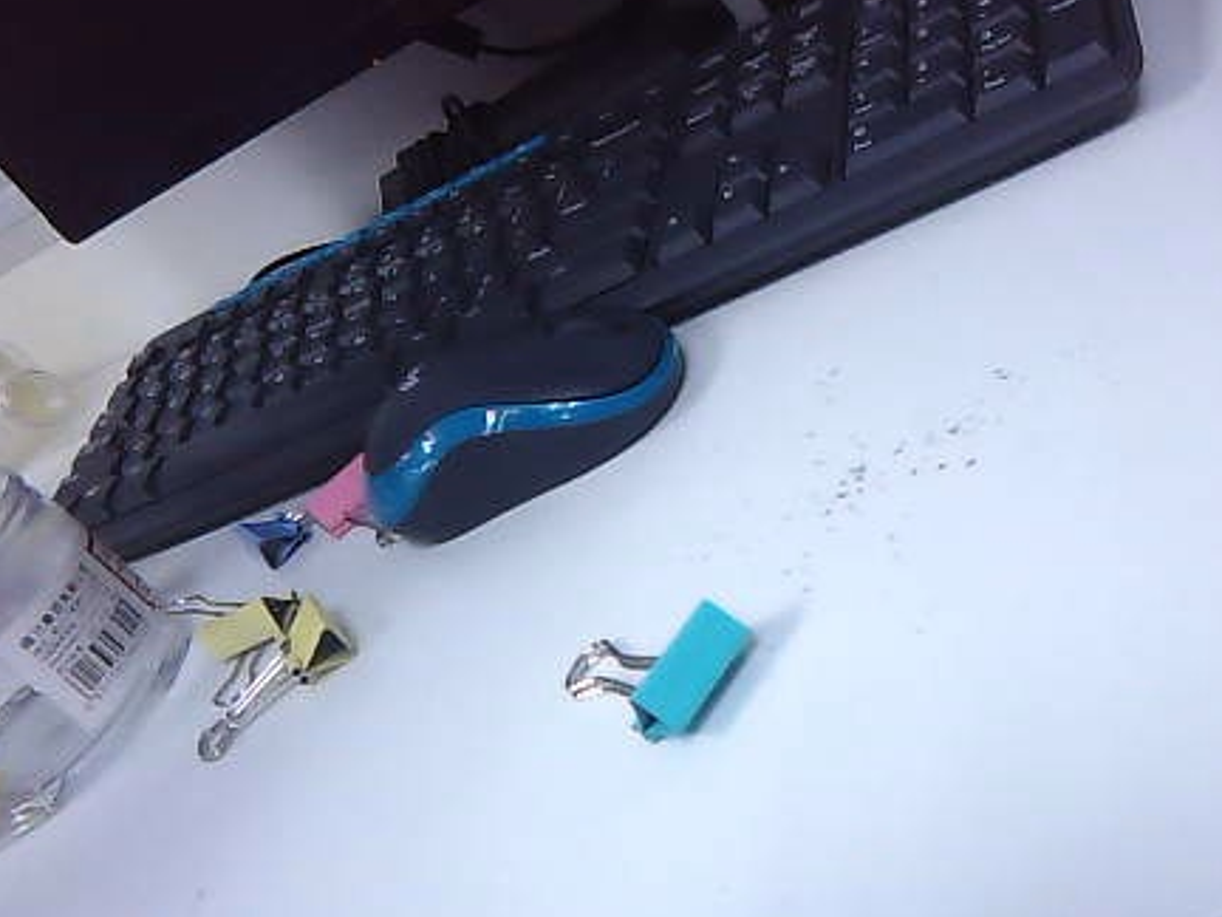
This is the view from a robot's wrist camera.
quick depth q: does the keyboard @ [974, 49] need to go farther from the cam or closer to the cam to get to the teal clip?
closer
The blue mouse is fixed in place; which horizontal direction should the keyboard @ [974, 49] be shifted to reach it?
left
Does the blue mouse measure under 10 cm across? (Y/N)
Y
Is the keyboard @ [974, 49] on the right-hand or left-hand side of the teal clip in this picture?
right
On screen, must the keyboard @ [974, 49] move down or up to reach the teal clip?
down
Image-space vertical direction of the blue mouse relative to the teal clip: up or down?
up
